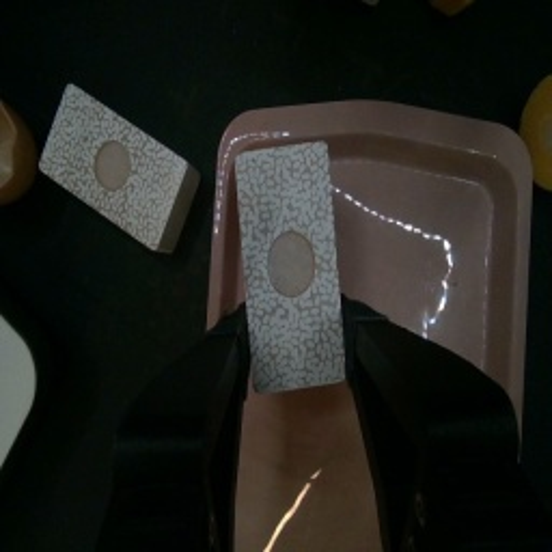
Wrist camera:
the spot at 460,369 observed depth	3 inches.
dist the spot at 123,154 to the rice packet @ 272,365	No rice packet in this image.
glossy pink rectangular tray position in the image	462,238
